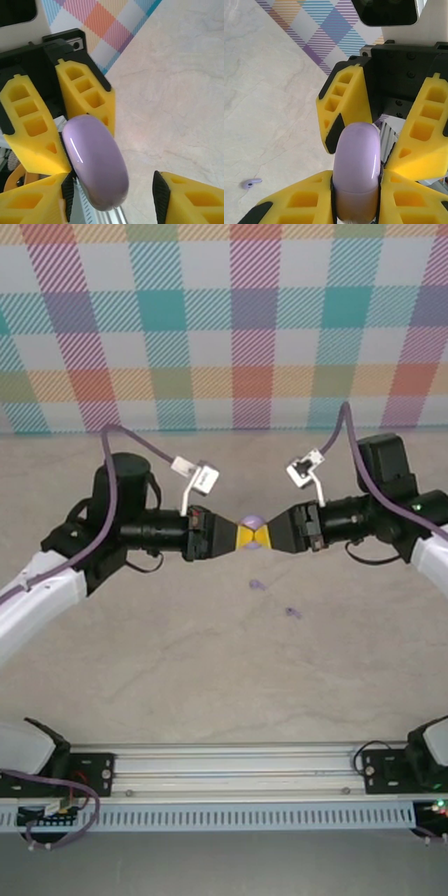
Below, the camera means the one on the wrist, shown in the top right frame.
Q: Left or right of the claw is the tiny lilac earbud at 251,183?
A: left
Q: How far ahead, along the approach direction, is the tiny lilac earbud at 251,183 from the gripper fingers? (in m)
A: 0.165 metres
